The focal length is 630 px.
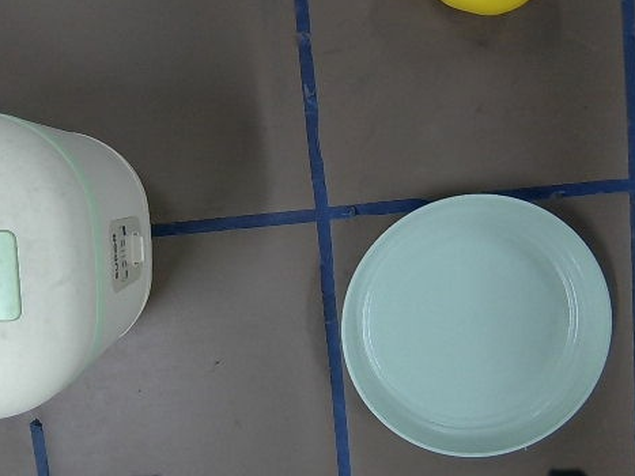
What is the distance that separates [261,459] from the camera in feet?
1.67

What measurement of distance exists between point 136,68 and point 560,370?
40.0 cm

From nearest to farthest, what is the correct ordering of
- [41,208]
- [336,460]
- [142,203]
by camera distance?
[41,208]
[142,203]
[336,460]

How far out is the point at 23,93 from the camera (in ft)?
1.58

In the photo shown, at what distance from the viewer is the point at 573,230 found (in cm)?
46.9

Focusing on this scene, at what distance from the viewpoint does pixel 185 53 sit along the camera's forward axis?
0.48 m

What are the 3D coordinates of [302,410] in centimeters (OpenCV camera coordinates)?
(-1.2, 13.9, 50.4)

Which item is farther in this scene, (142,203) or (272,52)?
(272,52)

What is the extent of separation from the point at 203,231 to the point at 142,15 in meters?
0.17

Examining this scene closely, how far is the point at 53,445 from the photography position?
0.51 metres

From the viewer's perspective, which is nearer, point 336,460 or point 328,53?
point 328,53

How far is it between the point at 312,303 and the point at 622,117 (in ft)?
0.90

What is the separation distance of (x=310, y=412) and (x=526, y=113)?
28.8 centimetres

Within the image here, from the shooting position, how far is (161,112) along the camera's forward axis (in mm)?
481

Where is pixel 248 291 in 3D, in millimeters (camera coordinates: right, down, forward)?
(-55, 43, 495)

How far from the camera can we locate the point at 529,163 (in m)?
0.48

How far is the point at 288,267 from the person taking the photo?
1.616 feet

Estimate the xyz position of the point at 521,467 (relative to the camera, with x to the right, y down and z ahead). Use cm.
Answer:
(16.5, 18.6, 50.7)

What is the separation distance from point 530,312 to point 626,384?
3.95 inches

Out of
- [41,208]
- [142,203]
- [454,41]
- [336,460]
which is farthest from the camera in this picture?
[336,460]

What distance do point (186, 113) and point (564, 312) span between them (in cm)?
32.7

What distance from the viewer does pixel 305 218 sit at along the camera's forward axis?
48.9 cm
